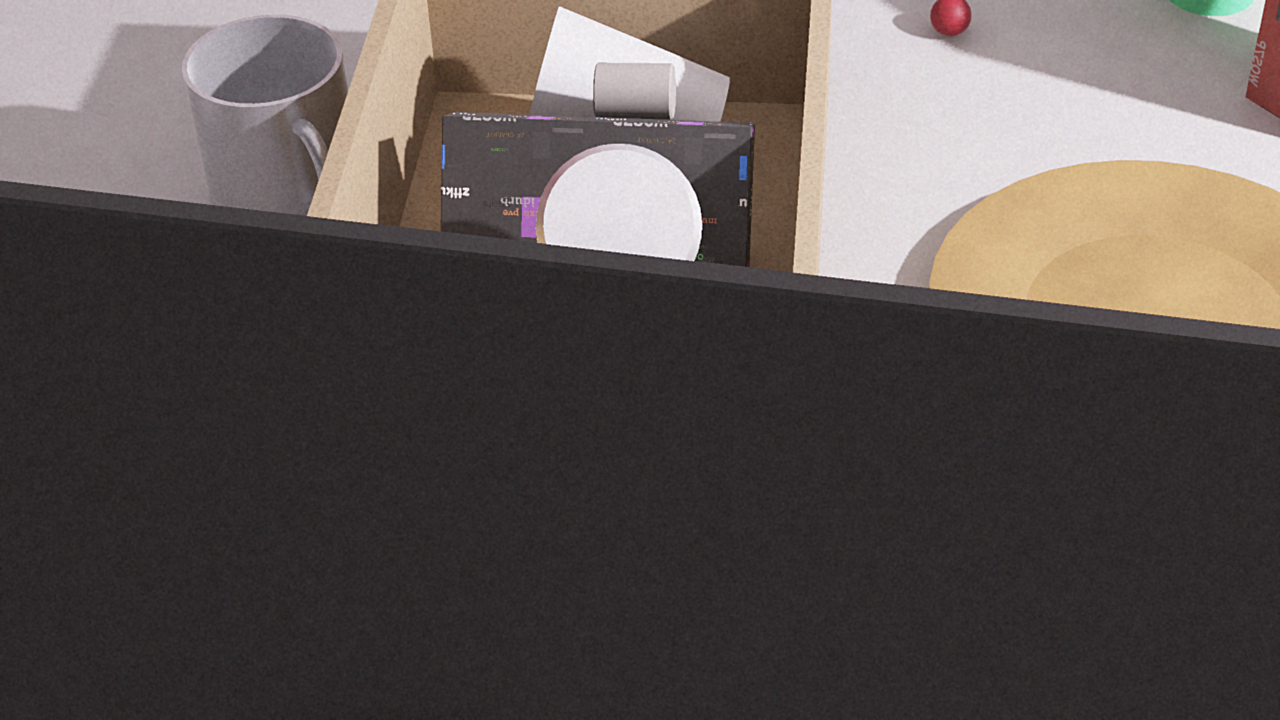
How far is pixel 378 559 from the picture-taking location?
57.5 centimetres

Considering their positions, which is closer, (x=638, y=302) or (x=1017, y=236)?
(x=638, y=302)

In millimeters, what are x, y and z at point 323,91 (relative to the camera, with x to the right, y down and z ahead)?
(-179, -152, 1209)

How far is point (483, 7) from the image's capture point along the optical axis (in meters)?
1.316

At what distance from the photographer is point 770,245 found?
1243 mm

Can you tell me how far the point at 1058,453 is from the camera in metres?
0.496

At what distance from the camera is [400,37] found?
4.080 feet

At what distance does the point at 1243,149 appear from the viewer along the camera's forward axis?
4.273ft

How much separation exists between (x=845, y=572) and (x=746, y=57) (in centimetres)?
82.0

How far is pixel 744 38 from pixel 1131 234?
0.868 feet

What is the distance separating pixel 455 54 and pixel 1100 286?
1.402 ft

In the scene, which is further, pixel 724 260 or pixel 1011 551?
pixel 724 260

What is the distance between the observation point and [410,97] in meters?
1.280

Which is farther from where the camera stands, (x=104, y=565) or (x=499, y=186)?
(x=499, y=186)

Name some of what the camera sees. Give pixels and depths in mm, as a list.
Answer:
- mug [269, 135]: 1206 mm
- cylinder [634, 90]: 1190 mm

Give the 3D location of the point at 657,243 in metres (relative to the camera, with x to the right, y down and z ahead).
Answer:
(0.009, -0.059, 1.090)

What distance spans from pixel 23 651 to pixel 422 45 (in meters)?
0.728

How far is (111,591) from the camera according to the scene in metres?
0.610
